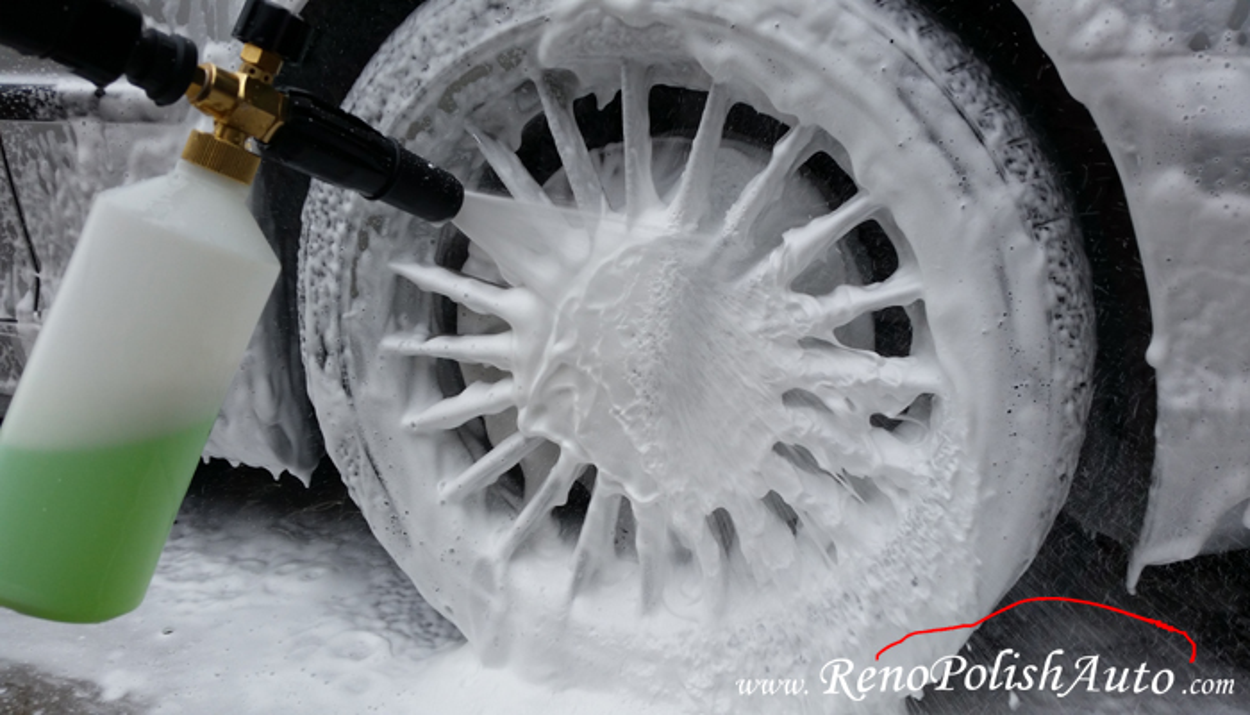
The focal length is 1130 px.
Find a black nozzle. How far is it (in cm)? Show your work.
Location: (361, 159)
Opposite edges: (283, 124), (459, 206)
Size in the image = √((459 − 283)² + (206 − 124)²) = 194 px
Actual size ≈ 11.1 cm
Distance = focal length × actual size ÷ size in the image = 1130 × 11.1 ÷ 194 = 64.7 cm
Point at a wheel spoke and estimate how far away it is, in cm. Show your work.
Location: (865, 383)
Opposite edges: (793, 381), (943, 385)
Size in the image = √((943 − 793)² + (385 − 381)²) = 150 px
Actual size ≈ 10.4 cm
Distance = focal length × actual size ÷ size in the image = 1130 × 10.4 ÷ 150 = 78.3 cm
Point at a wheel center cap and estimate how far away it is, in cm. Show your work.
Location: (658, 370)
Opposite edges: (604, 220), (708, 510)
Size in the image = √((708 − 604)² + (510 − 220)²) = 308 px
Actual size ≈ 22.5 cm
Distance = focal length × actual size ÷ size in the image = 1130 × 22.5 ÷ 308 = 82.5 cm
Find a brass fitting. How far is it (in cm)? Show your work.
Location: (236, 109)
Opposite edges: (213, 170), (259, 49)
Size in the image = √((259 − 213)² + (170 − 49)²) = 129 px
Actual size ≈ 7.0 cm
Distance = focal length × actual size ÷ size in the image = 1130 × 7.0 ÷ 129 = 61.3 cm
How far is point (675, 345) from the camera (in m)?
0.822
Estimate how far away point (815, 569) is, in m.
0.849
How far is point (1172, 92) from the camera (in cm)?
64.7
